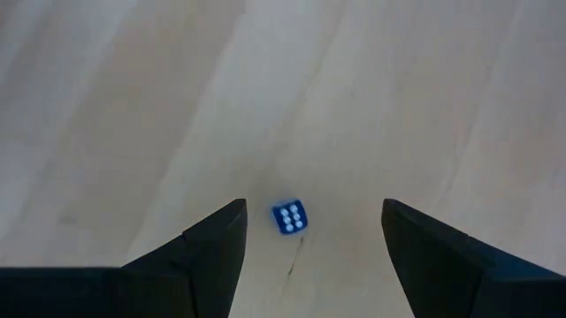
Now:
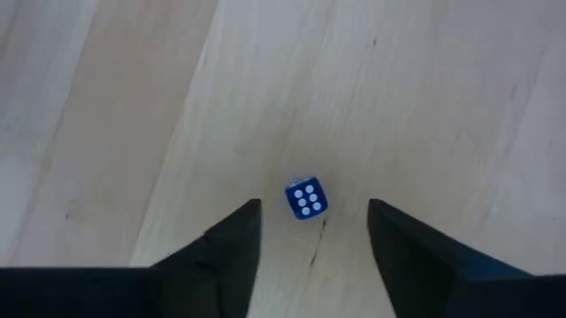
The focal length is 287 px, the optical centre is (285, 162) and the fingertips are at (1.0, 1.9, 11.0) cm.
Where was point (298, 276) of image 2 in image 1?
[275, 285]
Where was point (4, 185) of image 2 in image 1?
[4, 186]
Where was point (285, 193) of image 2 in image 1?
[271, 211]
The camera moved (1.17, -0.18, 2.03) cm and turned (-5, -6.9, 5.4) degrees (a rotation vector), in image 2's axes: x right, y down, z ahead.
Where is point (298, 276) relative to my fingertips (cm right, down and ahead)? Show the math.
In image 1: (275, 285)
Lens distortion: small
Corrected for the turn = (275, 285) rotated by (5, 6.9, -5.4) degrees = (320, 256)
Disparity in x = 320 - 298 = 22 px
Pixels from centre = 320 - 285 = 35 px
Depth = (focal length * move right - pixels from centre * move ahead) / disparity = (287 * 1.17 - 35 * 2.03) / 22 = (335.79 - 71.05) / 22 = 264.74 / 22 = 12.0 cm
Right of the camera = (x - centre x) * depth / focal length = (298 - 285) * 12.0 / 287 = 0.5 cm
Down from the camera = (y - centre y) * depth / focal length = (276 - 162) * 12.0 / 287 = 4.8 cm
Offset = (right, down, depth) - fingertips = (0.5, 4.8, 12.0) - (1.0, 1.9, 11.0) = (-0.5, 2.9, 1.0) cm
Between the fingers? no
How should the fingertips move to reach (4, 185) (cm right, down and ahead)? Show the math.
In image 1: (4, 186)
Lens distortion: small
Corrected for the turn = (4, 186) rotated by (5, 6.9, -5.4) degrees = (68, 182)
Disparity in x = 68 - 4 = 64 px
Pixels from centre = 68 - 285 = -217 px
Depth = (focal length * move right - pixels from centre * move ahead) / disparity = (287 * 1.17 - (-217) * 2.03) / 64 = (335.79 - (-440.51)) / 64 = 776.3 / 64 = 12.1 cm
Right of the camera ~ -12.0 cm
Down from the camera ~ 1.0 cm
Offset = (right, down, depth) - fingertips = (-12.0, 1.0, 12.1) - (1.0, 1.9, 11.0) = (-13.0, -0.9, 1.1) cm
Between the fingers? no
